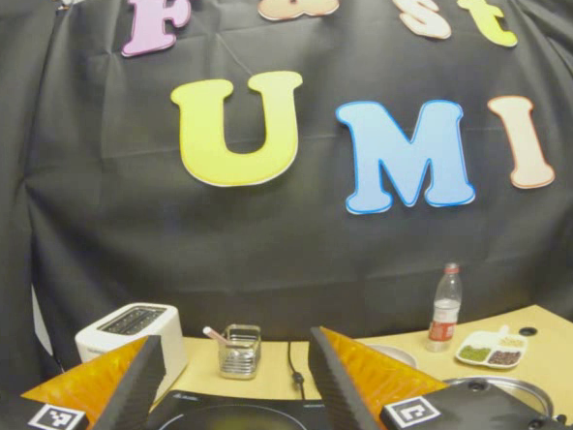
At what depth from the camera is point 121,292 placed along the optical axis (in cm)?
77.4

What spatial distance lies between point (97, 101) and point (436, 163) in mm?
1029

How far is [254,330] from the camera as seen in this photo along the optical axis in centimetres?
65.6

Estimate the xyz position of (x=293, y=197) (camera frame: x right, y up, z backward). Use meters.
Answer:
(0.019, 0.050, -0.771)

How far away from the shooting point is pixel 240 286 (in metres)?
0.772

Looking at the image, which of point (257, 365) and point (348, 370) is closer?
point (348, 370)

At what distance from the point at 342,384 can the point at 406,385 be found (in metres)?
0.024

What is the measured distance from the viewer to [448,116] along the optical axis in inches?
30.30

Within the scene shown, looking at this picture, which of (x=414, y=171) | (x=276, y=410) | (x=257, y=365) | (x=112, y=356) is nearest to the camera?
(x=112, y=356)

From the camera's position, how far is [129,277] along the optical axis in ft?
2.530

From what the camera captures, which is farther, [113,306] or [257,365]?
[113,306]

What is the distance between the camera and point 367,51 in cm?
78.0

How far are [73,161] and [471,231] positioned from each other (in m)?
1.197

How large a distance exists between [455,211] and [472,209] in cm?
6.3

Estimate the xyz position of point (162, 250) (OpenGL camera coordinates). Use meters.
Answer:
(-0.327, -0.110, -0.770)

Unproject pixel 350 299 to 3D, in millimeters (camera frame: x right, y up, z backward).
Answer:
(175, -249, -774)

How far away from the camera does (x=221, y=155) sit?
0.771 metres

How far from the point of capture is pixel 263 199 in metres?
0.772

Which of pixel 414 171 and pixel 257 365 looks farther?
pixel 414 171

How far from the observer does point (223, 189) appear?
0.771 meters

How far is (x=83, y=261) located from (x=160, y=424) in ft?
2.081

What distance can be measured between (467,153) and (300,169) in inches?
19.67

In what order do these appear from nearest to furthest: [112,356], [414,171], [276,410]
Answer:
[112,356] < [276,410] < [414,171]
